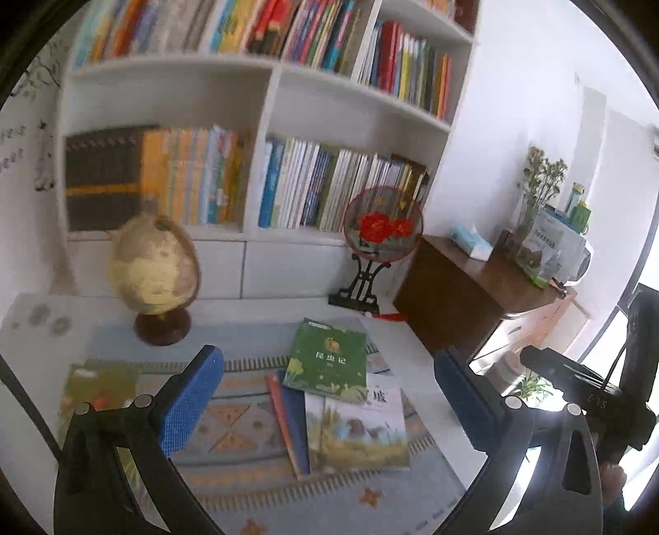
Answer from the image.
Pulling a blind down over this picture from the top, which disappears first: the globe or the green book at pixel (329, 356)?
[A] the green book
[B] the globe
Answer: [B] the globe
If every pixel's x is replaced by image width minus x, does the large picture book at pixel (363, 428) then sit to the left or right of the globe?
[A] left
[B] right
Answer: [A] left
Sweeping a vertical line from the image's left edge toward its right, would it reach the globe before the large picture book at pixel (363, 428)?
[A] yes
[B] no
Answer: [A] yes
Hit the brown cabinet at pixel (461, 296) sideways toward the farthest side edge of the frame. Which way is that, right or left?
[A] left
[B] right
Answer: [A] left
